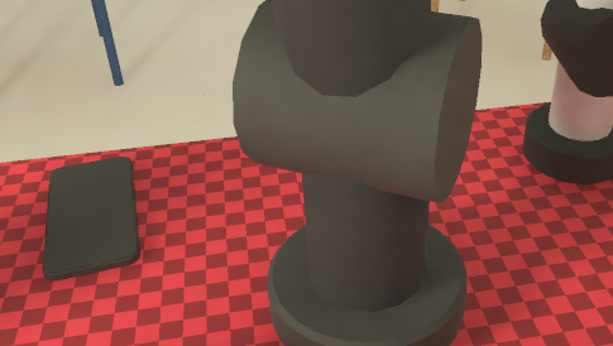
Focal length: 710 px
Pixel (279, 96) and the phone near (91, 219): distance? My estimate is 0.283 m.
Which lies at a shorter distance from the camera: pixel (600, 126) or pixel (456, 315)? Pixel (456, 315), I think.
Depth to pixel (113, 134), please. The camera is 1.977 m from pixel (113, 134).
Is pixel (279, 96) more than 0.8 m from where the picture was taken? no
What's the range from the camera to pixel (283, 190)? About 0.619 m from the camera.
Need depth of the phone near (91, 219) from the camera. Roughly 0.591 m.
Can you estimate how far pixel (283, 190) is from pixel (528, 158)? roughly 0.221 m
